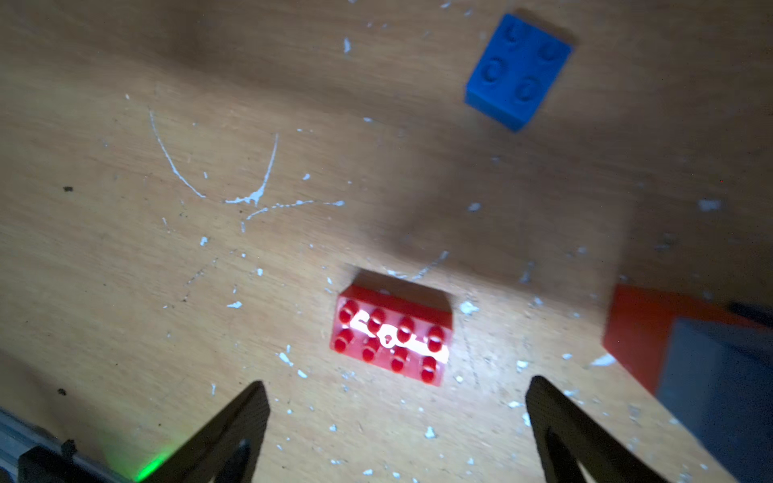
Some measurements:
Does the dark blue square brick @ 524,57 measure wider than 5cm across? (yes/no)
No
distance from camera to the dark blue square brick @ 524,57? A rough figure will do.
12cm.
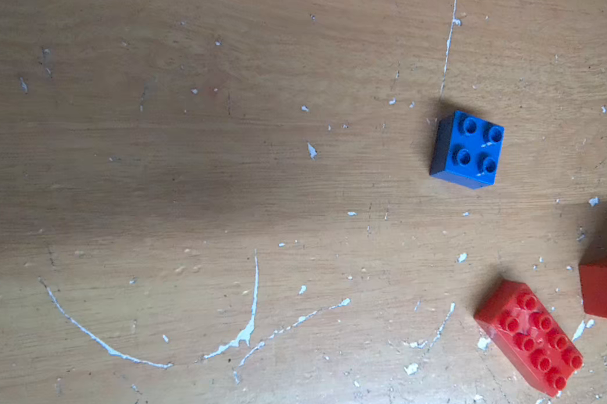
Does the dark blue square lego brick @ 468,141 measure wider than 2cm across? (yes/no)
Yes
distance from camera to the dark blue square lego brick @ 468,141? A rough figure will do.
22cm.
